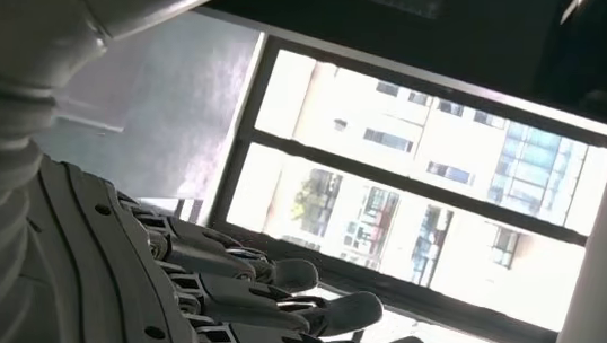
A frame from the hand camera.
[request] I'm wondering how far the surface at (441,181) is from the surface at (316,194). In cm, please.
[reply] 58.6 centimetres.
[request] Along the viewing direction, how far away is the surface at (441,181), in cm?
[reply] 218.3 centimetres.
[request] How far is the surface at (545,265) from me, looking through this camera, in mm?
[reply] 2046 millimetres.
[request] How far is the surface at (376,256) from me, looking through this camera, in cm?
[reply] 222.3 centimetres.
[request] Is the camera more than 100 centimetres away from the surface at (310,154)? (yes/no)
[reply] Yes.
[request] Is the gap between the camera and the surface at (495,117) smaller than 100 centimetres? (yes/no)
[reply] No.
